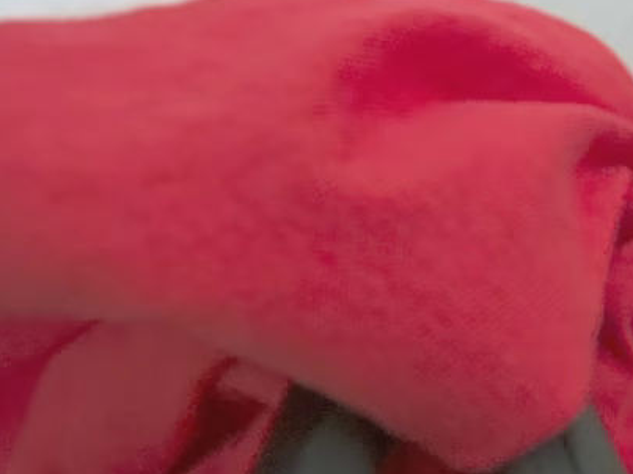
Distance of pixel <552, 462> from the lens?
=> 2.7 inches
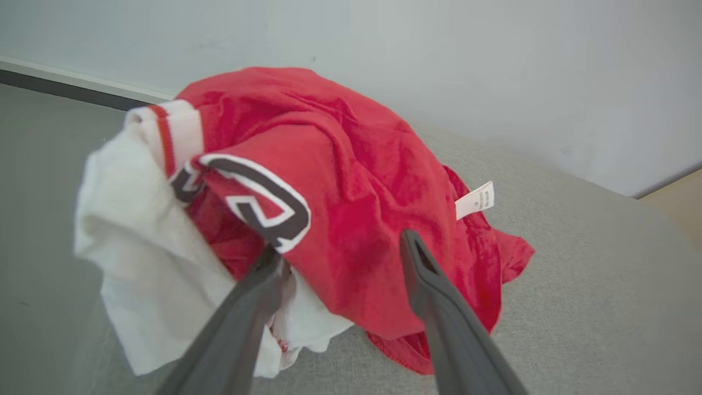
Distance of pixel <572, 119> from the lens?
=> 21.7 inches
